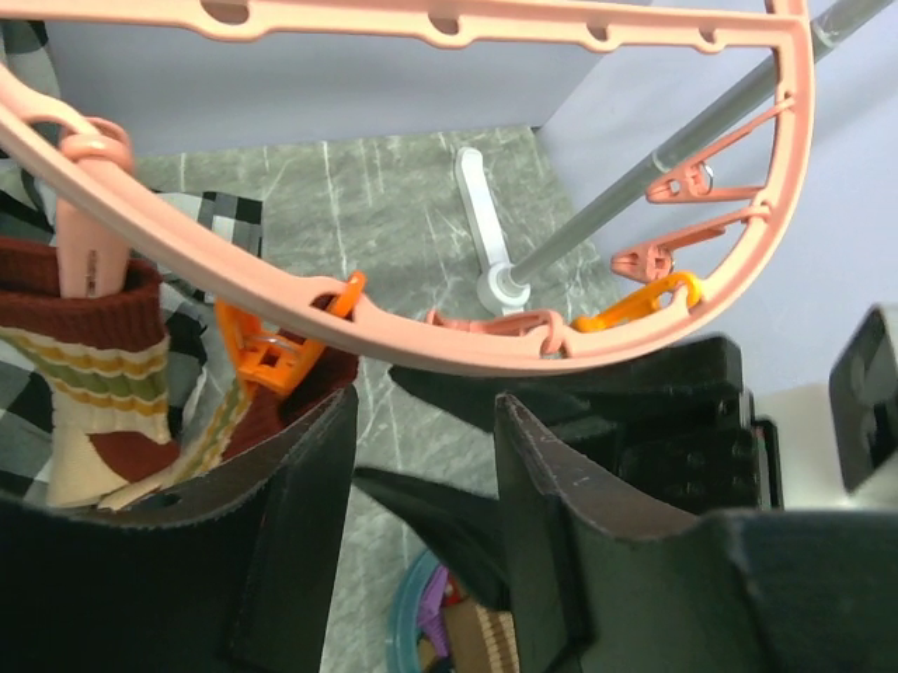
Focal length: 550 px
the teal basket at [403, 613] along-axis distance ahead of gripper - 15 millimeters
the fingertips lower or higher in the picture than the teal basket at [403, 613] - Higher
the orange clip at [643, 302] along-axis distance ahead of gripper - 53 millimeters
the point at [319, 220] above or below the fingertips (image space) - Above
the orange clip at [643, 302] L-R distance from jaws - Right 74 millimeters
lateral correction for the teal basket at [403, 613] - Left 25 millimeters
